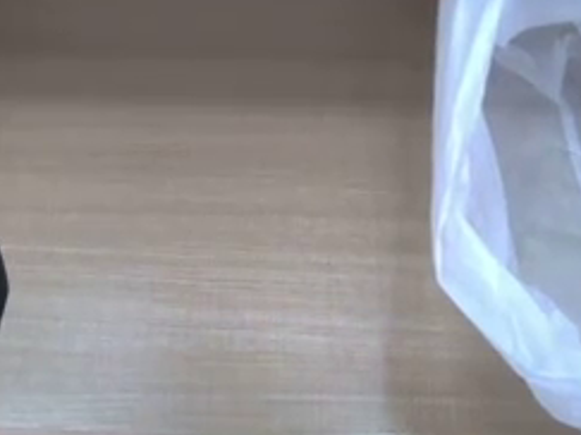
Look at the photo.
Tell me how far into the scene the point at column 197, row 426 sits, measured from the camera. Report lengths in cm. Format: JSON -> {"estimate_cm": 44.0}
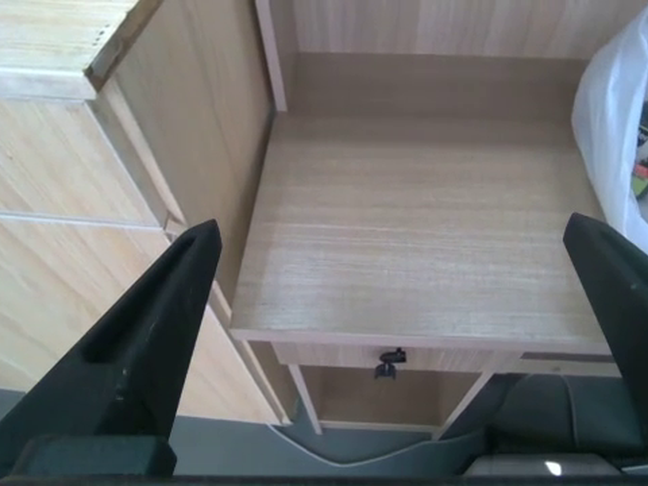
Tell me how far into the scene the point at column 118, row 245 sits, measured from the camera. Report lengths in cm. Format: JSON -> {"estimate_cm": 42.0}
